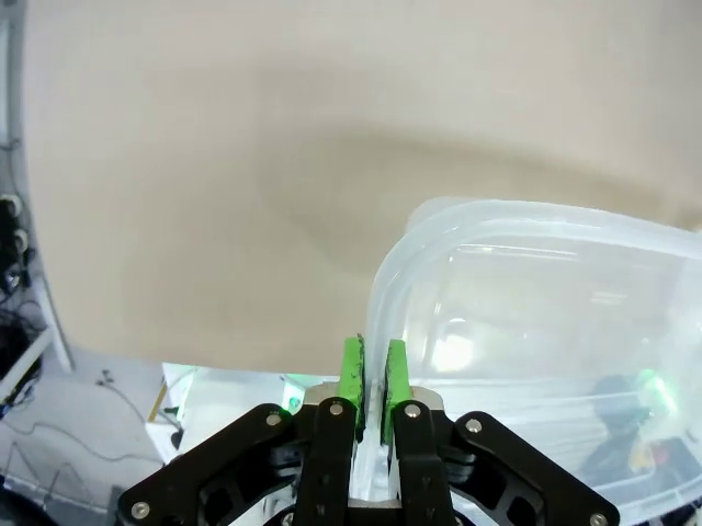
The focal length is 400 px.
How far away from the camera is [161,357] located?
367 mm

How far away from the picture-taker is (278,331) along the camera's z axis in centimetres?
35.4

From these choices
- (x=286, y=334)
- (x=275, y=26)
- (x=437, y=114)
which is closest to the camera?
(x=275, y=26)

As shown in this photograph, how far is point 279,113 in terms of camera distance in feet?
0.88

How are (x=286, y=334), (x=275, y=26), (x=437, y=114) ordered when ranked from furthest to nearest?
(x=286, y=334)
(x=437, y=114)
(x=275, y=26)

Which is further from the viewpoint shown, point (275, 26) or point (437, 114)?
point (437, 114)

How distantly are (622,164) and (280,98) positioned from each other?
0.29m

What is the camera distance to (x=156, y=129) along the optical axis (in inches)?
10.62

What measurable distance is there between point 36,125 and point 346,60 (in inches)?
10.86

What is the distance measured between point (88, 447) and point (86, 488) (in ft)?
1.86

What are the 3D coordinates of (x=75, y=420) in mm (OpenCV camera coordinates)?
(-1443, 793, 1621)

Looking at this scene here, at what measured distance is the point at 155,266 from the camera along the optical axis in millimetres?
322

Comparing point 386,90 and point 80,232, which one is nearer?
point 386,90

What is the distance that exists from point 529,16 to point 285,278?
0.29m

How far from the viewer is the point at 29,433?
5.634 ft

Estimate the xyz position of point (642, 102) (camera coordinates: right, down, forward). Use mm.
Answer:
(255, -146, 259)

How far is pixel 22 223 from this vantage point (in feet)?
3.86

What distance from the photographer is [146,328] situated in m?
0.35

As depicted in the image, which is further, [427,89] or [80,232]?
[80,232]

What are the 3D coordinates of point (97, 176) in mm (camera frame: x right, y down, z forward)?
(-215, -78, 283)

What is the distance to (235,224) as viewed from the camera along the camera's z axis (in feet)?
1.01

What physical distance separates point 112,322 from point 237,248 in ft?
0.55

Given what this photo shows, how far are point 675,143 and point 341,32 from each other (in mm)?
320
